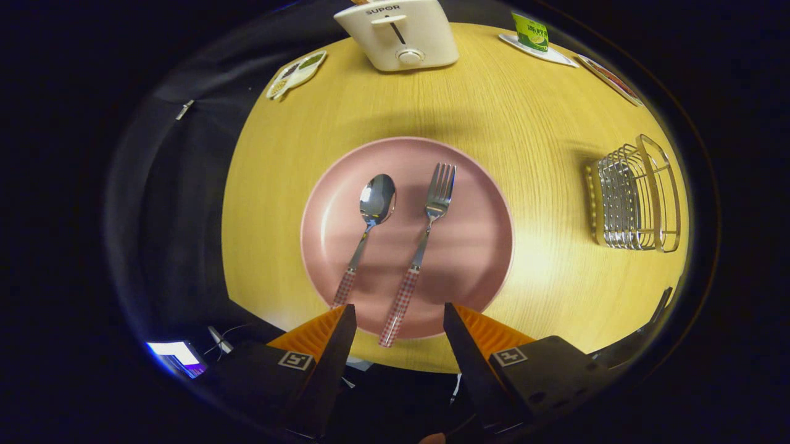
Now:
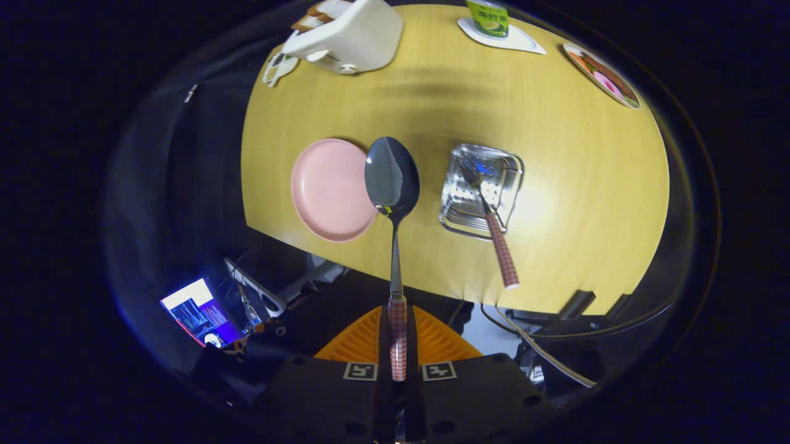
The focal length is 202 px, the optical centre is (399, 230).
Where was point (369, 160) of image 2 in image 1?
moved
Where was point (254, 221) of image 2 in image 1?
[240, 298]
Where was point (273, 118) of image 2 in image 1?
[274, 141]
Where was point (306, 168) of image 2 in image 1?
[330, 203]
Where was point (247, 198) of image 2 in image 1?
[228, 260]
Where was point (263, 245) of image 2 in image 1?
[254, 322]
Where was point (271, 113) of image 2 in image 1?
[272, 135]
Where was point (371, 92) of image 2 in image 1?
[435, 92]
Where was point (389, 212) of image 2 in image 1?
moved
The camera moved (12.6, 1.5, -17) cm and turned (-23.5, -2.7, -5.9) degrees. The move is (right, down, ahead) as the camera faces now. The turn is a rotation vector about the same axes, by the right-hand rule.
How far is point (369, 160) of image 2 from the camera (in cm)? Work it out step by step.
Match in image 1: it moved, so can't triangulate
Depth by eye ≈ 14.2 cm
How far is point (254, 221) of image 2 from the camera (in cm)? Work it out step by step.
Match in image 1: (240, 298)
Lens distortion: too large to triangulate
Depth by eye ≈ 52.2 cm
